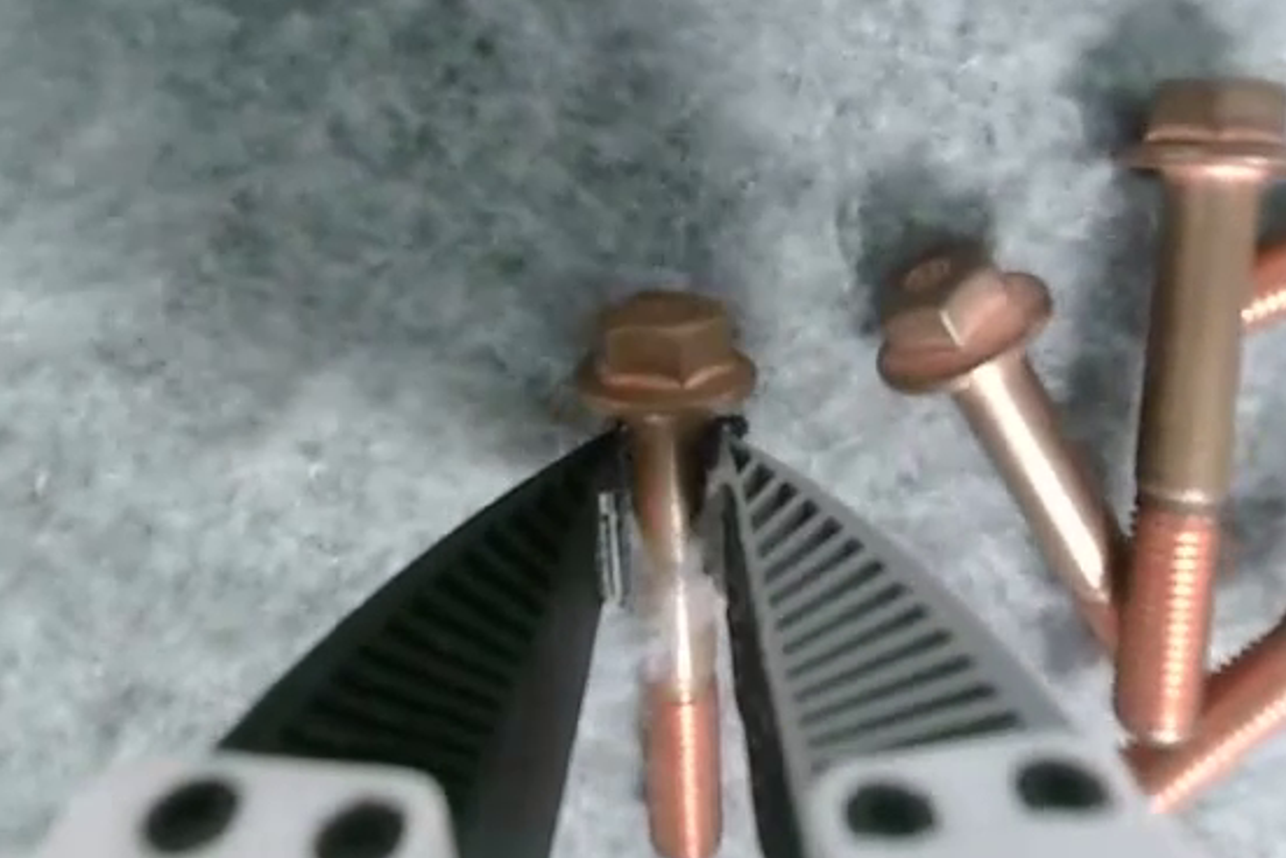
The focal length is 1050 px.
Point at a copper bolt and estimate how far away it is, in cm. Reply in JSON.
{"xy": [1217, 134], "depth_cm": 10.7}
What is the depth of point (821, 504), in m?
0.11
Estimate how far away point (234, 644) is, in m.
0.13
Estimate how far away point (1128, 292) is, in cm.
11.7
